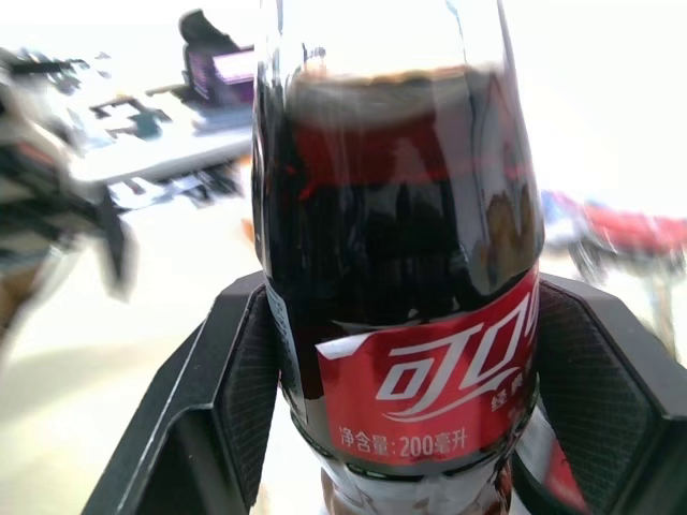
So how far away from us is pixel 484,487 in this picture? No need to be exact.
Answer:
8 cm
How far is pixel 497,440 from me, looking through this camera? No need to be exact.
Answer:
7 cm
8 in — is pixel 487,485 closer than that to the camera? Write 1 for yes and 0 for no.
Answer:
1
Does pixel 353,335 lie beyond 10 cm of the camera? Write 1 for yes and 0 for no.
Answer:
0
